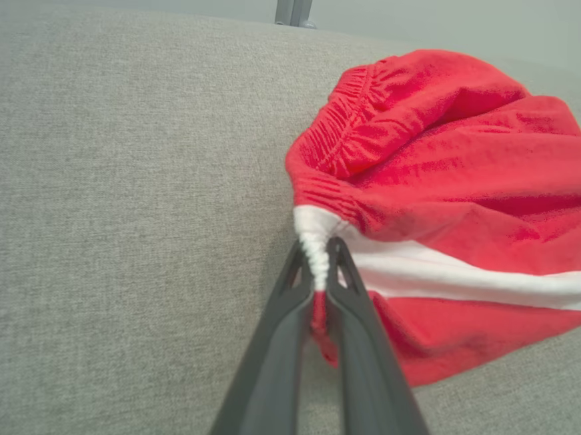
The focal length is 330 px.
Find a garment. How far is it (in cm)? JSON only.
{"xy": [505, 220], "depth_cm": 15.8}
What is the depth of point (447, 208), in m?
0.14
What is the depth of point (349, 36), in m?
0.35
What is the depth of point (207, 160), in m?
0.19
